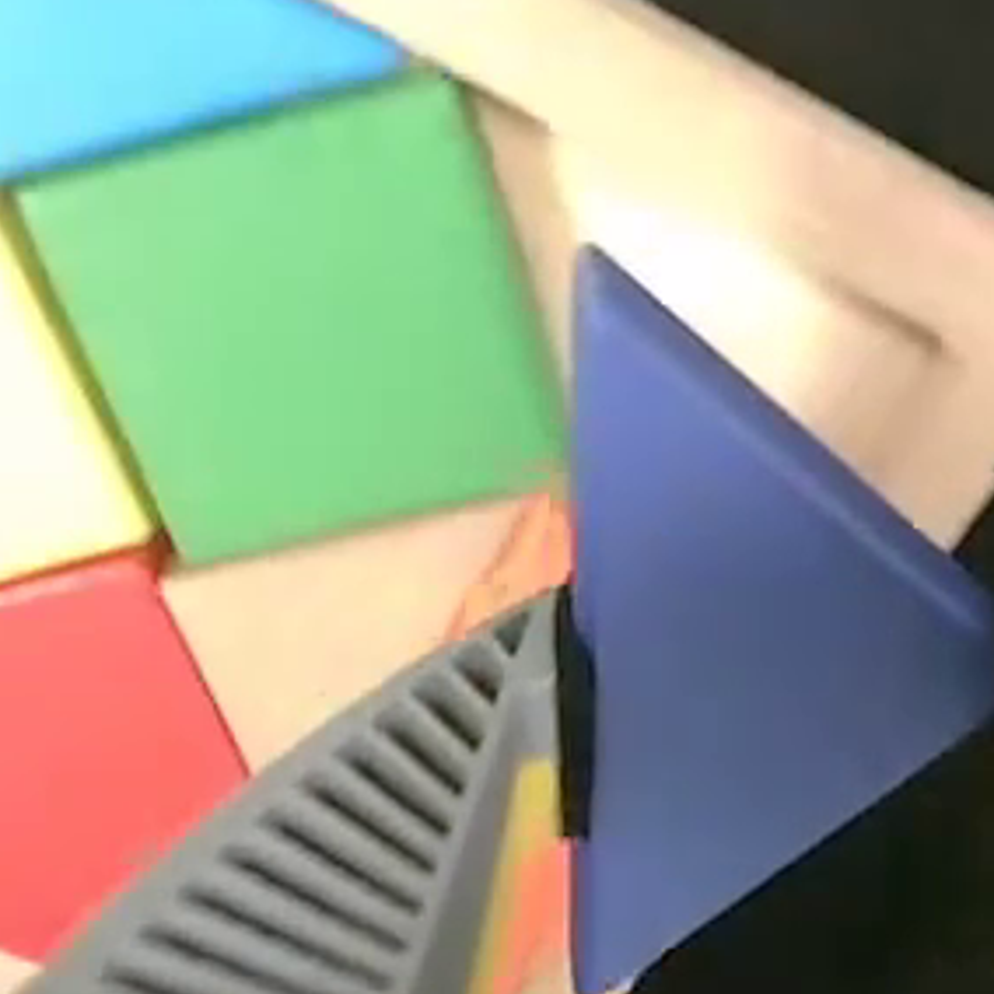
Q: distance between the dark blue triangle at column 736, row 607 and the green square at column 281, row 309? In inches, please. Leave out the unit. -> 1.7
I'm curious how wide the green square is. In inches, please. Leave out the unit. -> 1.4
